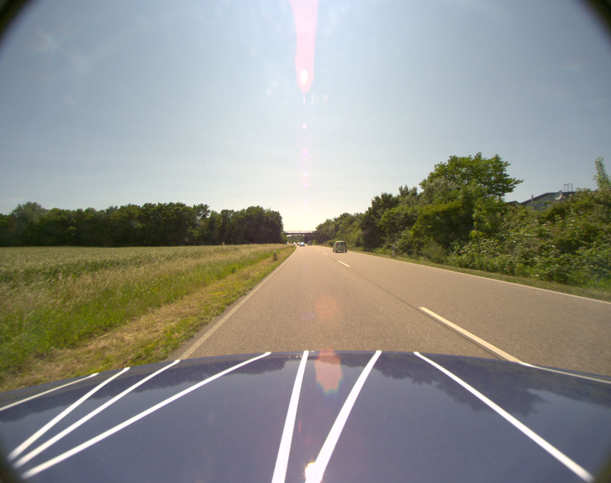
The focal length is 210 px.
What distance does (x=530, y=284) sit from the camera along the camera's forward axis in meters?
7.18

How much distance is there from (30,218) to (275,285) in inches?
4811

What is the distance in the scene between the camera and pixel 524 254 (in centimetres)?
952

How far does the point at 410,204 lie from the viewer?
85.3 feet

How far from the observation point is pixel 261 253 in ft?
74.3

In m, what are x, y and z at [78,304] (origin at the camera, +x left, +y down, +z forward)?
(5.32, 1.41, 5.01)

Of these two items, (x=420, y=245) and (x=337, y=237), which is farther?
(x=337, y=237)

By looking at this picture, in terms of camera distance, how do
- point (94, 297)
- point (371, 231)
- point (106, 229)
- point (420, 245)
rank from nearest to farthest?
point (94, 297)
point (420, 245)
point (371, 231)
point (106, 229)

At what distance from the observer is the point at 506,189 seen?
27.5 meters

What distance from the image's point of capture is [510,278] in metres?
9.48

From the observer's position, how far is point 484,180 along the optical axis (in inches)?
1137

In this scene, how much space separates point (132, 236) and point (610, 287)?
10413 centimetres

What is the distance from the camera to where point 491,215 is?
1251cm

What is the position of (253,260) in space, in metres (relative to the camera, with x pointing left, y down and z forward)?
(4.04, 1.27, 16.31)

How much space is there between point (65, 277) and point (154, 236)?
282 feet

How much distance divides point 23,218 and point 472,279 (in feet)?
416

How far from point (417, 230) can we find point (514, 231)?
7.25 meters

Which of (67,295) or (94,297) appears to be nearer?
(67,295)

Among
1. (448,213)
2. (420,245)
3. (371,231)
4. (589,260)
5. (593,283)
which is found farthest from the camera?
(371,231)

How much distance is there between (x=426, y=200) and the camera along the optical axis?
26.5 metres

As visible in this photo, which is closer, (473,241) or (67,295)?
(67,295)

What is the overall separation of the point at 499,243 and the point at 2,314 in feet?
58.3

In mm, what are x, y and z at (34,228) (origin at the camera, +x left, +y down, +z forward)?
(97838, -5592, 77133)
